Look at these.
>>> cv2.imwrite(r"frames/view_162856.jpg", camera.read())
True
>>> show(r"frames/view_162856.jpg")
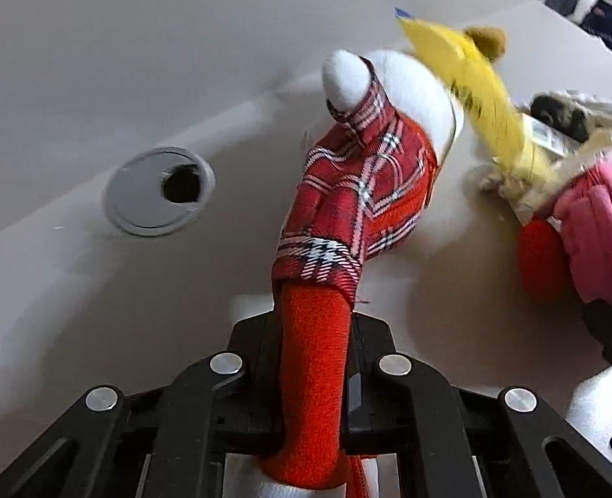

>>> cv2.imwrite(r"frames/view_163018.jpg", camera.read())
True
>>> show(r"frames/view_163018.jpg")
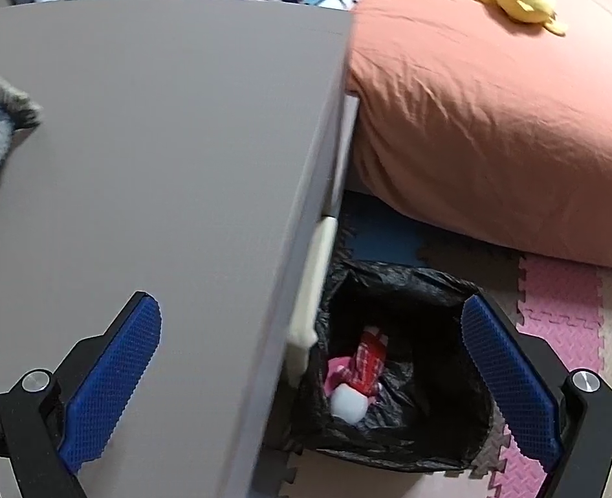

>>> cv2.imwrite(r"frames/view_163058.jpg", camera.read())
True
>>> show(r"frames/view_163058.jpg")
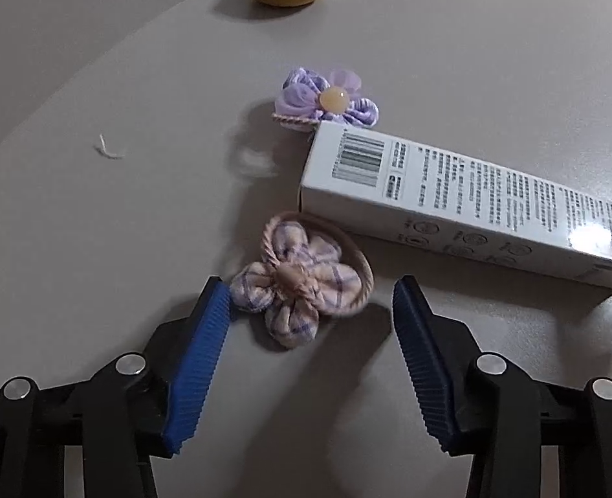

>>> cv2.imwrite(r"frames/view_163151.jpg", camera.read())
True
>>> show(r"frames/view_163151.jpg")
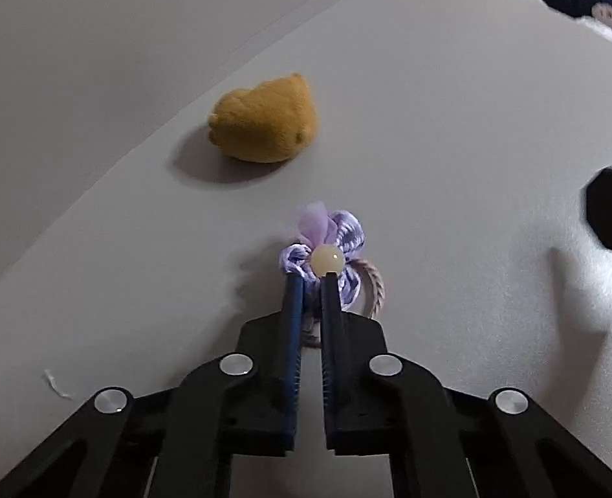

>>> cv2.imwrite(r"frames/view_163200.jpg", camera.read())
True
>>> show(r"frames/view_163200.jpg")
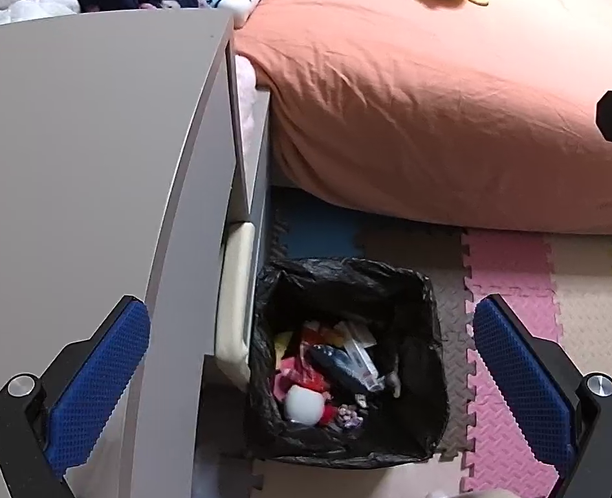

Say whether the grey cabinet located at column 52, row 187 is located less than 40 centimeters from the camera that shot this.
yes
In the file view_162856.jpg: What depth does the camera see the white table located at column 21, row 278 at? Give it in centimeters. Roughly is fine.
about 19 centimeters
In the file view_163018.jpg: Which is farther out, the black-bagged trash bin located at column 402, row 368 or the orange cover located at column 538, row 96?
the black-bagged trash bin
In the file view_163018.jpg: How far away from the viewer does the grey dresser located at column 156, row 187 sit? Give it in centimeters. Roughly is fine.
about 21 centimeters
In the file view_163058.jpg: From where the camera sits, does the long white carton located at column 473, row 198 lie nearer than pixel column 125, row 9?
yes
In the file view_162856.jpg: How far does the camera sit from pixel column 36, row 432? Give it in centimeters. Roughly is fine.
about 15 centimeters
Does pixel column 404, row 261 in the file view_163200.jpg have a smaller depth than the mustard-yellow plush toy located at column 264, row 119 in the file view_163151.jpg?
no
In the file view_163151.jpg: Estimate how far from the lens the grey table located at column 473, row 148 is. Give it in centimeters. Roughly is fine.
about 17 centimeters
